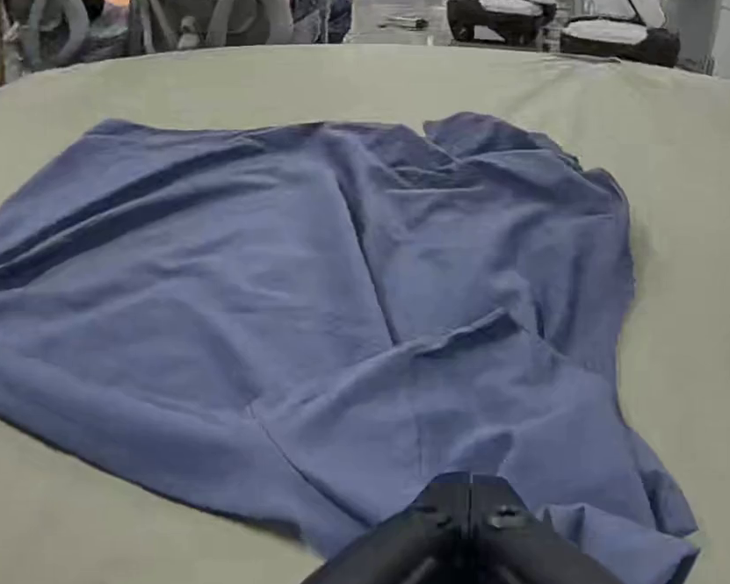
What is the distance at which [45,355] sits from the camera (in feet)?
0.946

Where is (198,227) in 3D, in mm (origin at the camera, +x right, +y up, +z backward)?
(-135, 49, -392)

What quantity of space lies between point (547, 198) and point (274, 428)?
0.275 meters

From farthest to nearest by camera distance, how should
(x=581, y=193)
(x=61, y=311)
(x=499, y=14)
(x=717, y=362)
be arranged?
(x=499, y=14)
(x=581, y=193)
(x=61, y=311)
(x=717, y=362)

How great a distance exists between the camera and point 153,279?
0.342 meters

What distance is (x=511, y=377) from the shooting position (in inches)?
9.49

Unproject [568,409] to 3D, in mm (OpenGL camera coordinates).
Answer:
(94, -57, -218)

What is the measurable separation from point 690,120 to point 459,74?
0.382 m

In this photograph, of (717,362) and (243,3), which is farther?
(243,3)

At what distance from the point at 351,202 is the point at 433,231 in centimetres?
7.6

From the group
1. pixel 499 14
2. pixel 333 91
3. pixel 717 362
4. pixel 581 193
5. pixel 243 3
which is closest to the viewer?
pixel 717 362

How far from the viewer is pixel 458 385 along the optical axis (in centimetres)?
24.0

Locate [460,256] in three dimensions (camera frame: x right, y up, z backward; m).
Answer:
(0.063, 0.023, -0.328)

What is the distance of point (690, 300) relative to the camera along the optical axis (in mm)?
296

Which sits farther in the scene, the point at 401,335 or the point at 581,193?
the point at 581,193

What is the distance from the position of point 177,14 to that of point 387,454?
1297mm

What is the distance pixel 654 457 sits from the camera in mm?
203

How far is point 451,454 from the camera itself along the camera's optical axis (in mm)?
210

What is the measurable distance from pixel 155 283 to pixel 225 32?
3.502 ft

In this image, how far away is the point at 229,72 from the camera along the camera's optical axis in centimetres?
86.0

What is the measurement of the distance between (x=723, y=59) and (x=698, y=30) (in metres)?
0.344

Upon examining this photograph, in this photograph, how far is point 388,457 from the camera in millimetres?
213

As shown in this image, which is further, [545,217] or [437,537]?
[545,217]
